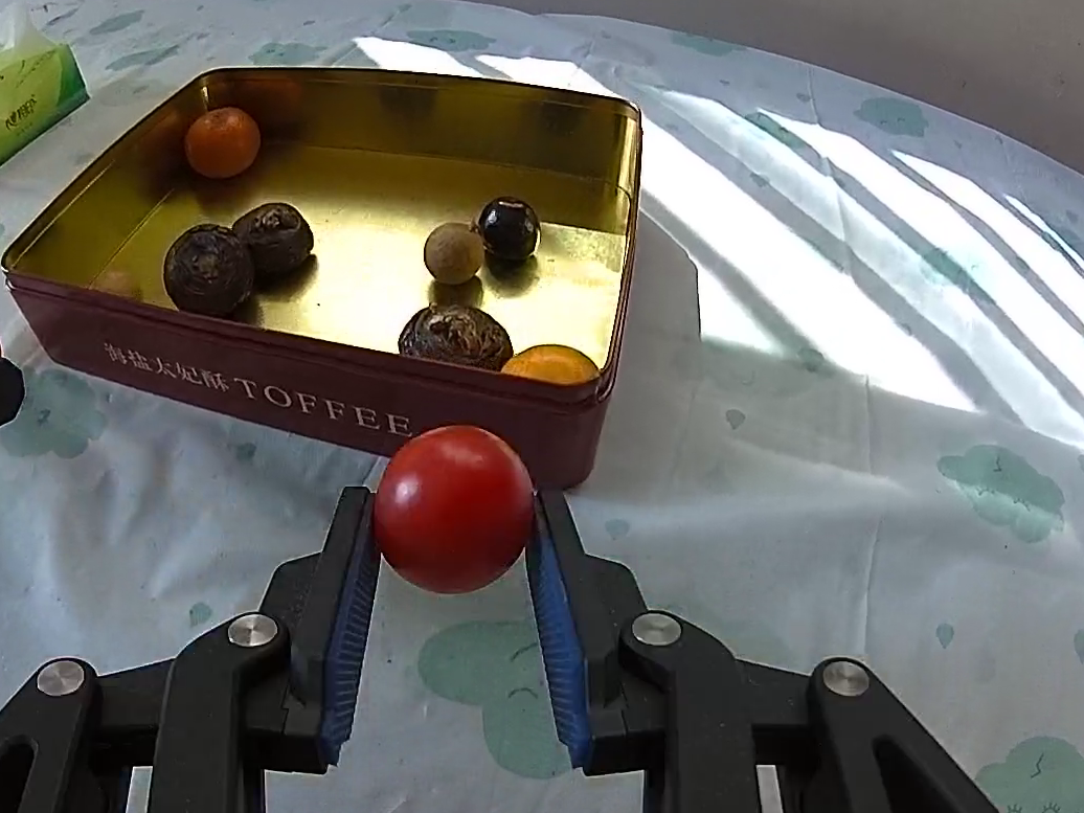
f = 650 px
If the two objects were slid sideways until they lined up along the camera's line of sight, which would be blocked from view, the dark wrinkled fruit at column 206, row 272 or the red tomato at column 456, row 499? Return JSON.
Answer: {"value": "the dark wrinkled fruit"}
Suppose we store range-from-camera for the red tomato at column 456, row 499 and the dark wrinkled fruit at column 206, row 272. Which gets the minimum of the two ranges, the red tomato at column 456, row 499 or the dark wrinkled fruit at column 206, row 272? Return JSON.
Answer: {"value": "the red tomato"}
